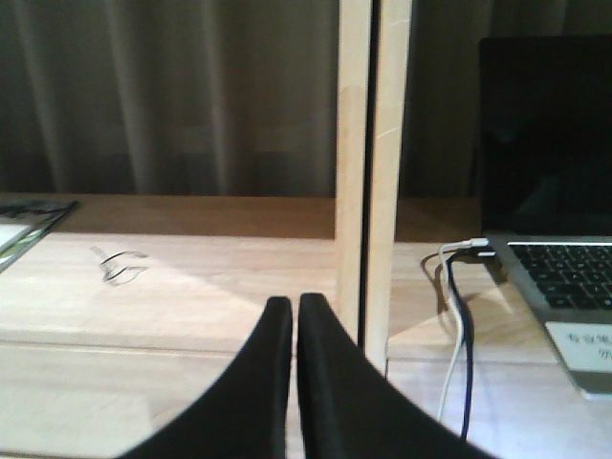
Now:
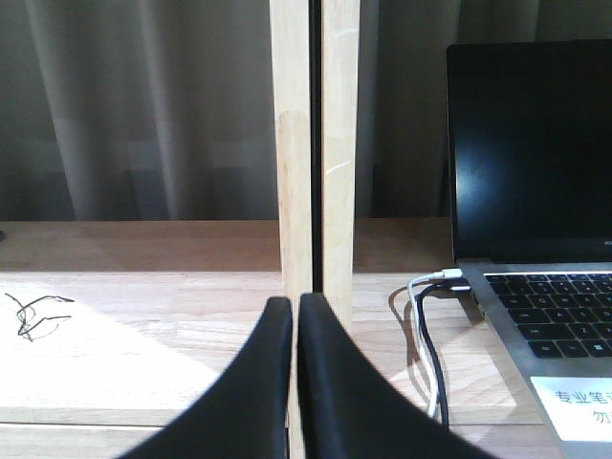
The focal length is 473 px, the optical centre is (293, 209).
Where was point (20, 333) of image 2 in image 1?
[106, 279]
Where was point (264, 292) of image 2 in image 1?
[310, 254]
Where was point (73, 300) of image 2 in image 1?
[147, 256]
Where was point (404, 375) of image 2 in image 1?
[434, 320]
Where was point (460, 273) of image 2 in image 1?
[486, 242]
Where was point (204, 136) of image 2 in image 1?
[252, 121]
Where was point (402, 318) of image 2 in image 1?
[432, 278]
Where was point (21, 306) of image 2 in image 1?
[103, 259]
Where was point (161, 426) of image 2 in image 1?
[227, 354]
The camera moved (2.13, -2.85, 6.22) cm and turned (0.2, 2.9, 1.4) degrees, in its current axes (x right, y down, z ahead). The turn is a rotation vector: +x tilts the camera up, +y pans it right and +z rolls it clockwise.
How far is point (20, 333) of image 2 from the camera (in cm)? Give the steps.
Match in image 1: (106, 279)
Lens distortion: small
Corrected for the turn = (106, 279) rotated by (-0.2, -2.9, -1.4) degrees = (79, 287)
Disparity in x = 79 − 20 = 59 px
Pixels from centre = 79 − 293 = -214 px
Depth = (focal length × move right − pixels from centre × move ahead) / disparity = (473 × 2.13 − (-214) × 6.22) / 59 = (1007.49 − (-1331.08)) / 59 = 2338.57 / 59 = 39.6 cm
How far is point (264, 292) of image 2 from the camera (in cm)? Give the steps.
Match in image 1: (310, 254)
Lens distortion: small
Corrected for the turn = (310, 254) rotated by (-0.2, -2.9, -1.4) degrees = (287, 256)
Disparity in y = 256 − 292 = -36 px
Pixels from centre = 256 − 209 = 47 px
Depth = (focal length × move down − pixels from centre × move ahead) / disparity = (473 × (-2.85) − 47 × 6.22) / (-36) = (-1348.05 − 292.34) / (-36) = -1640.39 / (-36) = 45.6 cm
